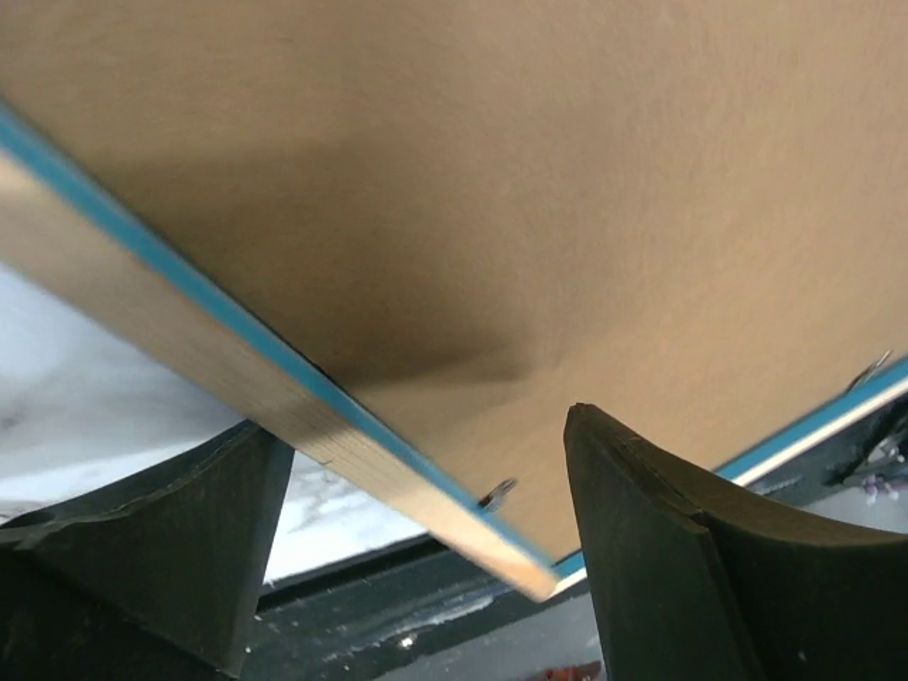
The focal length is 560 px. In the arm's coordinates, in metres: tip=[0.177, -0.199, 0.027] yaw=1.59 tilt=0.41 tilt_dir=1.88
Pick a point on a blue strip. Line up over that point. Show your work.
Blue strip: pixel (36, 155)
Going straight down, the gripper lands at: (421, 393)
Gap right in the image ~ -0.058 m
Gap up in the image ~ 0.080 m
Image right, in the arm's axes = (cos(yaw), sin(yaw)) = (cos(1.59), sin(1.59)) = (-0.019, 1.000)
Image up, in the arm's axes = (-sin(yaw), cos(yaw)) = (-1.000, -0.019)
Move = gap right * image right + gap up * image up = -0.058 * (-0.019, 1.000) + 0.080 * (-1.000, -0.019) = (-0.079, -0.060) m
Target = tip + move = (0.177, -0.199) + (-0.079, -0.060) = (0.098, -0.259) m
Distance to move = sqrt((-0.079)**2 + (-0.060)**2) = 0.099 m
Already lined up (within 0.02 m)? 0.099 >= 0.02, so no
